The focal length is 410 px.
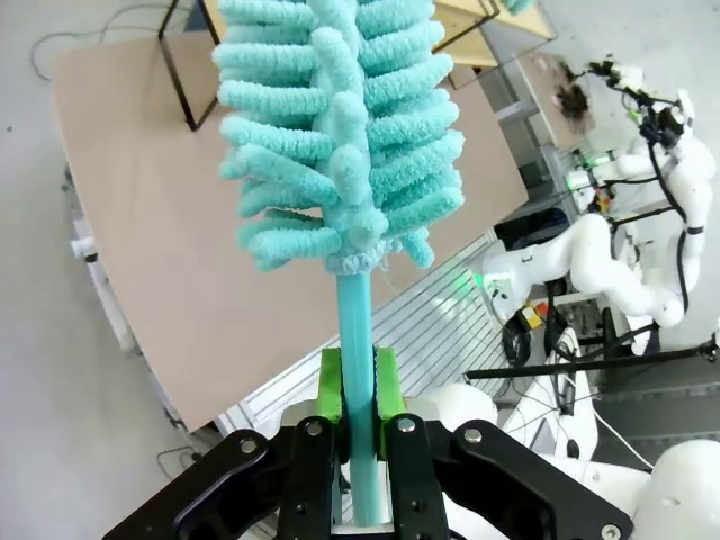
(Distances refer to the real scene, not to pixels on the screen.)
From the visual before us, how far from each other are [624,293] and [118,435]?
5.347 feet

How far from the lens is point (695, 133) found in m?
2.434

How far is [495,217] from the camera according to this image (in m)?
1.088

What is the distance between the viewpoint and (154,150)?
0.531 m

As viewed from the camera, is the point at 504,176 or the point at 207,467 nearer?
the point at 207,467

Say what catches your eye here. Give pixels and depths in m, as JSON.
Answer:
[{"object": "teal duster", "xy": [336, 134], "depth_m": 0.098}, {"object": "table", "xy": [169, 225], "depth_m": 0.533}]

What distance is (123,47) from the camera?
506 mm

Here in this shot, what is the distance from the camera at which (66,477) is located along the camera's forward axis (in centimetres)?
96.1

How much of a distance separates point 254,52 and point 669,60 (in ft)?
12.363

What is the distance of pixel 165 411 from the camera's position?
1.235 m

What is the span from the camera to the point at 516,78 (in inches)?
135.95

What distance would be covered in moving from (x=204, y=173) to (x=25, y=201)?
3.270ft

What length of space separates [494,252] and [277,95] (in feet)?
4.193

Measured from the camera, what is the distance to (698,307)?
297.0 centimetres

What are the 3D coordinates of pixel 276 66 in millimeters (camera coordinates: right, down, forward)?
(-22, -54, 95)

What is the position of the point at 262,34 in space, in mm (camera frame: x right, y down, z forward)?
(-27, -67, 97)

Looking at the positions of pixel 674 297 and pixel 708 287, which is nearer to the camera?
pixel 674 297
